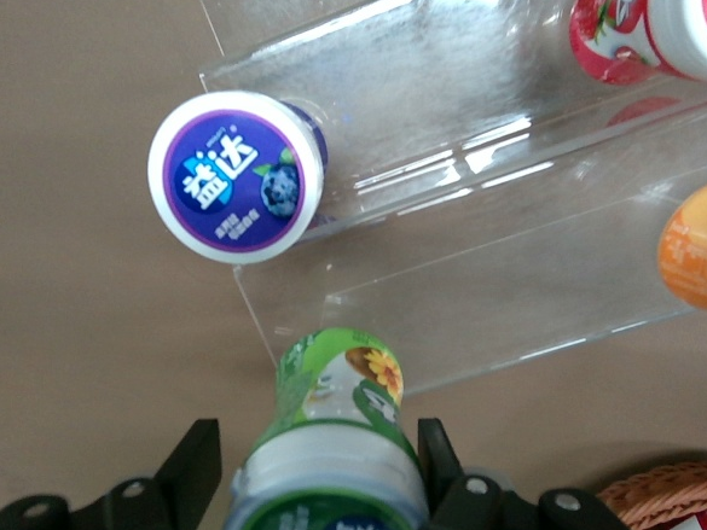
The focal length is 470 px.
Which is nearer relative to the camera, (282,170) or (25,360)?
(282,170)

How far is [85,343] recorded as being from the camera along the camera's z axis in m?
0.36

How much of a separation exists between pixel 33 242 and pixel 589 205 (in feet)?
1.27

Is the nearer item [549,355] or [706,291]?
[706,291]

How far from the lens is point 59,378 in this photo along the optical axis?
366 millimetres

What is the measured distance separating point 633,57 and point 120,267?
329 mm

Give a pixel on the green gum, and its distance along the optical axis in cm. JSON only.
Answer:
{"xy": [335, 447], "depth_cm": 12.2}

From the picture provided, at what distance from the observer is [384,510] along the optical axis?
0.11 m

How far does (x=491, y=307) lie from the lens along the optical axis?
1.039 feet

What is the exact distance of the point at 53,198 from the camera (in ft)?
1.06

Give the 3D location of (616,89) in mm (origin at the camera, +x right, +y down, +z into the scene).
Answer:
(165, -110, 293)

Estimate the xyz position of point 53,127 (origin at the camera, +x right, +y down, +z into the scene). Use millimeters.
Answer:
(-201, -92, 310)

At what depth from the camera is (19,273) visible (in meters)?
0.34

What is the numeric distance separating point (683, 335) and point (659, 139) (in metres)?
0.15

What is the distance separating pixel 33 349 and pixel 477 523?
15.38 inches

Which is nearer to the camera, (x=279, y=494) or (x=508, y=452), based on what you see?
(x=279, y=494)

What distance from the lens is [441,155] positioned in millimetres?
306

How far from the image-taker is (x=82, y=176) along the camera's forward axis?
31.9 centimetres
